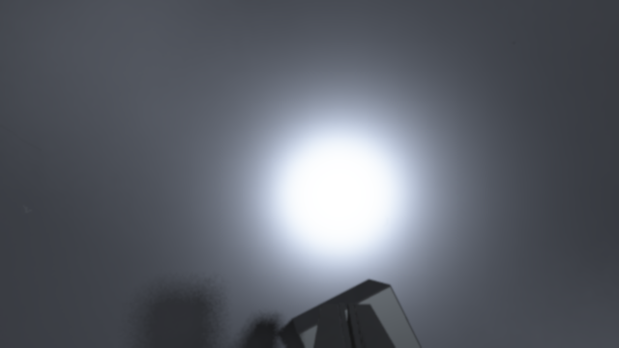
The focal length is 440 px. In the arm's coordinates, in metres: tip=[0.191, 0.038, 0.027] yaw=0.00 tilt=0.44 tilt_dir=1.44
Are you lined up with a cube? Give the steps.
Cube: pixel (380, 304)
Going straight down, the gripper lands at: (307, 283)
Gap right in the picture ≈ 0.026 m
Gap up in the picture ≈ -0.006 m
Picture right, in the arm's axes = (cos(yaw), sin(yaw)) = (cos(0.00), sin(0.00)) = (1.000, 0.000)
Picture up, in the arm's axes = (-sin(yaw), cos(yaw)) = (0.000, 1.000)
Move = gap right × picture right + gap up × picture up = 0.026 × (1.000, 0.000) + (-0.006) × (0.000, 1.000) = (0.026, -0.006) m
Target = tip + move = (0.191, 0.038) + (0.026, -0.006) = (0.217, 0.032) m
Length of the move = √(0.026² + (-0.006)²) = 0.027 m
Lined up (within 0.02 m)? 0.027 ≥ 0.02, so no
